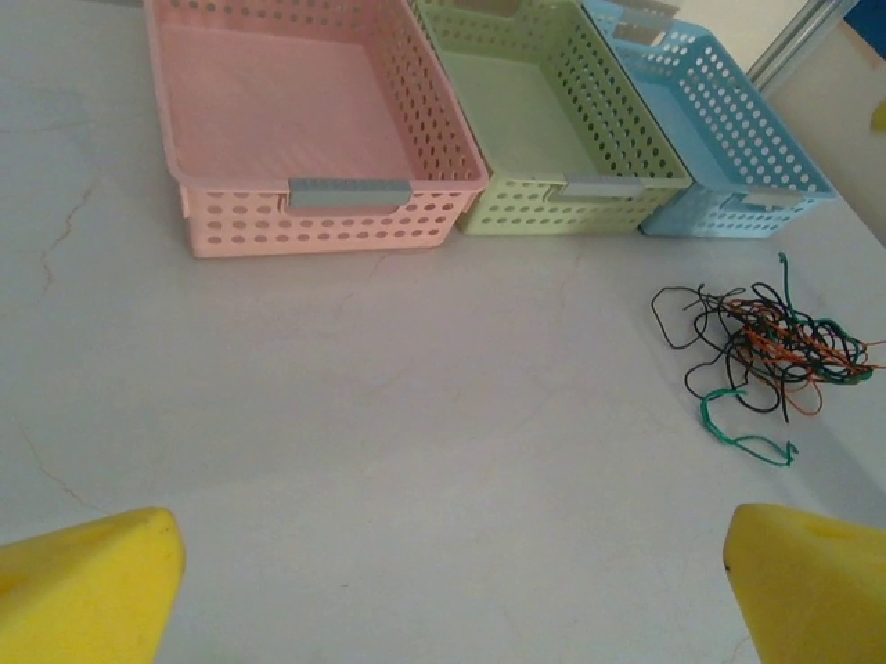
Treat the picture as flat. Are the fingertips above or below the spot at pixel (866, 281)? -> Below.
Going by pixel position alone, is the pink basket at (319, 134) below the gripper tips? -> No.
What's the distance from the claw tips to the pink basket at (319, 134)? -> 17.4 inches.
